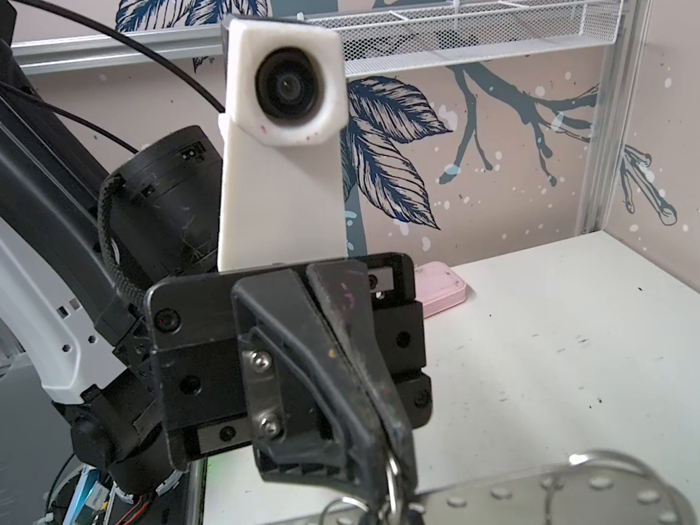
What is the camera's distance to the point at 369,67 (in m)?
0.56

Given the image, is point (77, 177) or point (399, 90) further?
point (399, 90)

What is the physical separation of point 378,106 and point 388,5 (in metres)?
0.13

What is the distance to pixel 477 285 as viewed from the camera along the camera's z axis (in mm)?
684

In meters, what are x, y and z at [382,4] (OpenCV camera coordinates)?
(0.048, -0.334, 0.610)

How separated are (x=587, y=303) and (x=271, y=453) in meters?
0.61

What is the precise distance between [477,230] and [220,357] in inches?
28.33

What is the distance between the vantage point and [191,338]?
0.14 m

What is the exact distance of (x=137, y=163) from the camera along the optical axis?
0.686 feet

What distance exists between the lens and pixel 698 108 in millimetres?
591

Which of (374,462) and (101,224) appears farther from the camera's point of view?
(101,224)

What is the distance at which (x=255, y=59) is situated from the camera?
0.13 meters

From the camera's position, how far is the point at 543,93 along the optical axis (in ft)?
2.33

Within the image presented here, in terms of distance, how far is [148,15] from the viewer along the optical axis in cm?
57.4

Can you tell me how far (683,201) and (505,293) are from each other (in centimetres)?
31.5

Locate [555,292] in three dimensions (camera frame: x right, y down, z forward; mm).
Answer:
(322, 45, 638)

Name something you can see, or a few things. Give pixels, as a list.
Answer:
- small metal ring (394, 496)

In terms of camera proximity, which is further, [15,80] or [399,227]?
[399,227]
